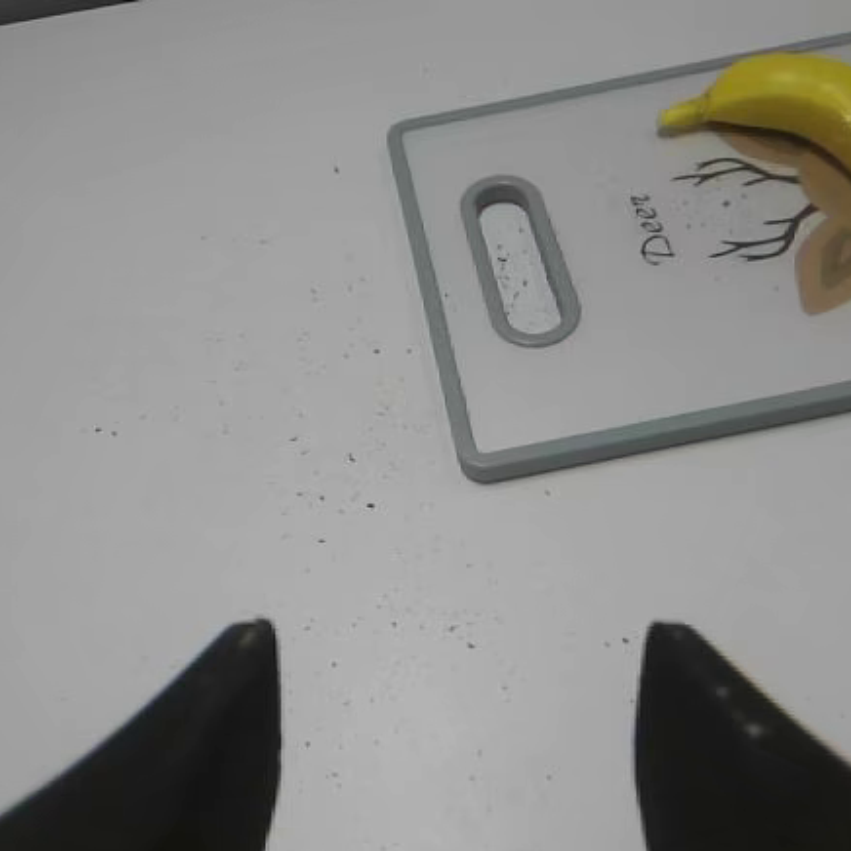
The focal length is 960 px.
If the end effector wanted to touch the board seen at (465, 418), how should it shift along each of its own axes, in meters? Right by 0.006 m, then down by 0.059 m, then forward by 0.278 m.
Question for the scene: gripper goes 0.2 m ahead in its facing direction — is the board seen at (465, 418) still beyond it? Yes.
